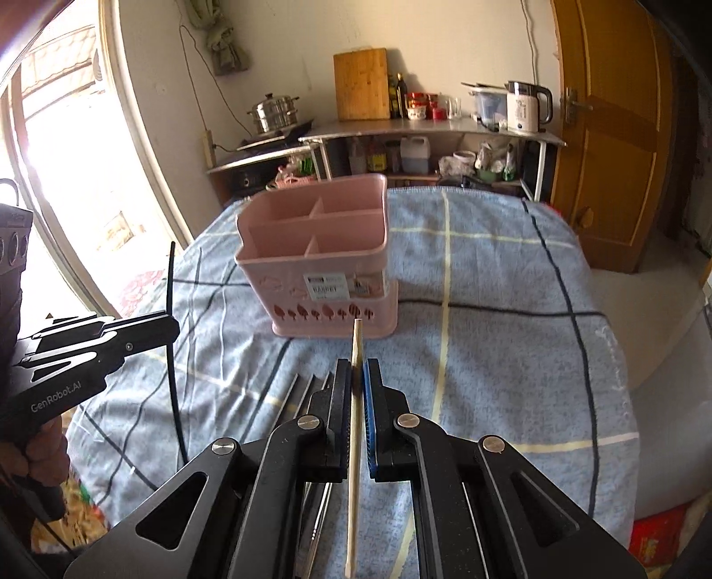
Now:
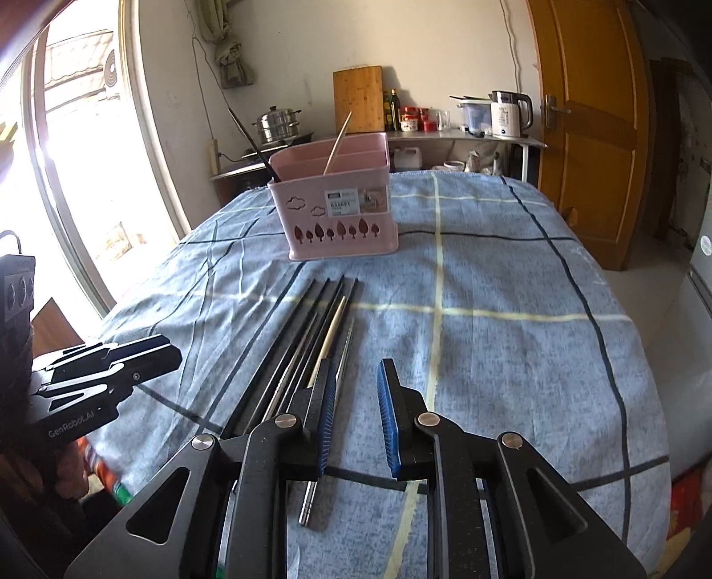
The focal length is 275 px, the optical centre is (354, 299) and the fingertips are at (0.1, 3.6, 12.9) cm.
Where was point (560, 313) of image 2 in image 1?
[564, 439]
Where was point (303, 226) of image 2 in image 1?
[283, 305]
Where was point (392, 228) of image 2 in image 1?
[390, 299]
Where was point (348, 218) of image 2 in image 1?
[336, 303]
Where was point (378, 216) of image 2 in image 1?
[372, 302]
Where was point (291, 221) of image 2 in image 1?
[268, 299]
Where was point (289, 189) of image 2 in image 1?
[261, 268]
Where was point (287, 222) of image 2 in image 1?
[264, 299]
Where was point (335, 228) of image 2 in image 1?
[320, 310]
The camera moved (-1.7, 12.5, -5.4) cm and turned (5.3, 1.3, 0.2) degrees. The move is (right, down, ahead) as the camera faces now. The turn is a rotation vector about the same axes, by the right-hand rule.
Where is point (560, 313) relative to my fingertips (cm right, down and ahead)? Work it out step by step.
In image 1: (564, 439)
Lens distortion: too large to triangulate
Estimated depth ≈ 21.0 cm
Right of the camera ≈ 19.9 cm
Down from the camera ≈ 1.4 cm
Offset = (right, down, depth) − fingertips = (19.9, 1.4, 21.0) − (0.1, 3.6, 12.9) = (19.8, -2.2, 8.1) cm
Between the fingers? no
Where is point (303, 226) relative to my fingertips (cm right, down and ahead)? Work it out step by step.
In image 1: (283, 305)
Lens distortion: small
Corrected for the turn = (283, 305) rotated by (-5.3, -1.3, -0.2) degrees = (276, 331)
Parallax in y = 331 − 226 = 105 px
Pixels from centre = 331 − 299 = 32 px
Depth = (focal length × move down − pixels from centre × move ahead) ÷ parallax = (275 × 12.5 − 32 × (-5.4)) ÷ 105 = (3437.5 − (-172.8)) ÷ 105 = 3610.3 ÷ 105 = 34.4 cm
Right of the camera ≈ -6.7 cm
Down from the camera ≈ -9.4 cm
Offset = (right, down, depth) − fingertips = (-6.7, -9.4, 34.4) − (0.1, 3.6, 12.9) = (-6.8, -13.0, 21.5) cm
Between the fingers? no
